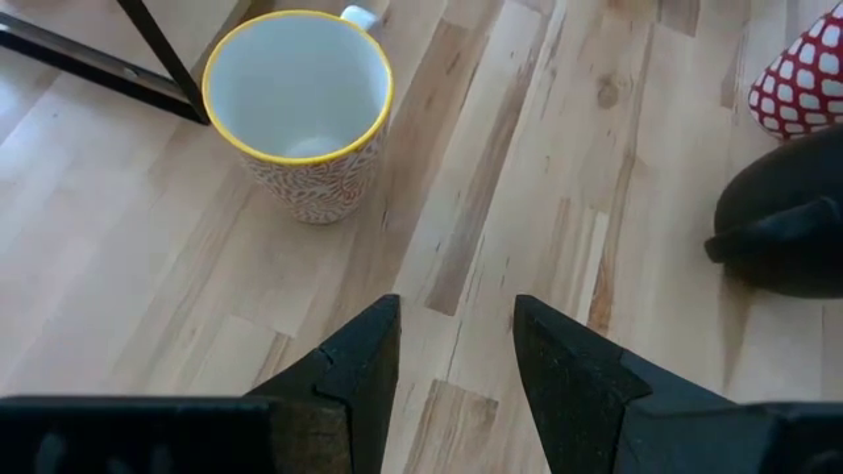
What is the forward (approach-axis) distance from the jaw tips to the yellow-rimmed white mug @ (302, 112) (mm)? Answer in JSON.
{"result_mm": 187}
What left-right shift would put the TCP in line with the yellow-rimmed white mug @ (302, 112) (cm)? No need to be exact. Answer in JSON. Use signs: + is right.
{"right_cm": -9}
